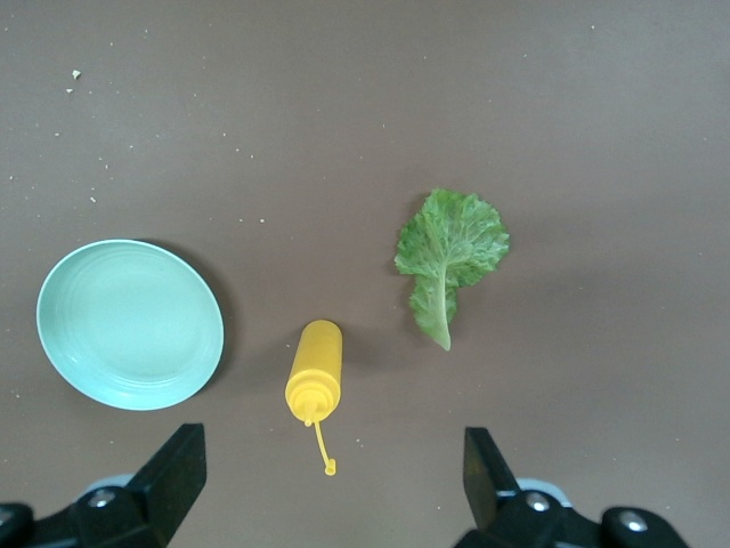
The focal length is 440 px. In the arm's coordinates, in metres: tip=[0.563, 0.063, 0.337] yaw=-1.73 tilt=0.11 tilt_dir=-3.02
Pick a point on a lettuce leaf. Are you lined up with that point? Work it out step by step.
Lettuce leaf: pixel (454, 240)
Going straight down, the gripper lands at: (346, 263)
Error right in the image ≈ 0.117 m
Error up in the image ≈ 0.027 m
Image right, in the arm's axes = (cos(yaw), sin(yaw)) = (cos(-1.73), sin(-1.73)) = (-0.159, -0.987)
Image up, in the arm's axes = (-sin(yaw), cos(yaw)) = (0.987, -0.159)
Move = error right × image right + error up × image up = 0.117 × (-0.159, -0.987) + 0.027 × (0.987, -0.159) = (0.008, -0.120) m
Goal = tip + move = (0.563, 0.063) + (0.008, -0.120) = (0.571, -0.057) m
Distance to move = √(0.008² + (-0.120)²) = 0.120 m
Lined up (within 0.02 m)? 0.120 ≥ 0.02, so no
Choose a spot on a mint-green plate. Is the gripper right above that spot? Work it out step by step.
Mint-green plate: pixel (130, 322)
Going straight down, the gripper lands at: (346, 263)
Error right in the image ≈ -0.244 m
Error up in the image ≈ -0.063 m
Image right, in the arm's axes = (cos(yaw), sin(yaw)) = (cos(-1.73), sin(-1.73)) = (-0.159, -0.987)
Image up, in the arm's axes = (-sin(yaw), cos(yaw)) = (0.987, -0.159)
Move = error right × image right + error up × image up = -0.244 × (-0.159, -0.987) + (-0.063) × (0.987, -0.159) = (-0.023, 0.251) m
Goal = tip + move = (0.563, 0.063) + (-0.023, 0.251) = (0.540, 0.314) m
Distance to move = √((-0.023)² + 0.251²) = 0.252 m
Lined up (within 0.02 m)? 0.252 ≥ 0.02, so no
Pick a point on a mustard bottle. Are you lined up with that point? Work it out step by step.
Mustard bottle: pixel (313, 387)
Going straight down, the gripper lands at: (346, 263)
Error right in the image ≈ -0.027 m
Error up in the image ≈ -0.075 m
Image right, in the arm's axes = (cos(yaw), sin(yaw)) = (cos(-1.73), sin(-1.73)) = (-0.159, -0.987)
Image up, in the arm's axes = (-sin(yaw), cos(yaw)) = (0.987, -0.159)
Move = error right × image right + error up × image up = -0.027 × (-0.159, -0.987) + (-0.075) × (0.987, -0.159) = (-0.070, 0.039) m
Goal = tip + move = (0.563, 0.063) + (-0.070, 0.039) = (0.493, 0.102) m
Distance to move = √((-0.070)² + 0.039²) = 0.080 m
Lined up (within 0.02 m)? 0.080 ≥ 0.02, so no
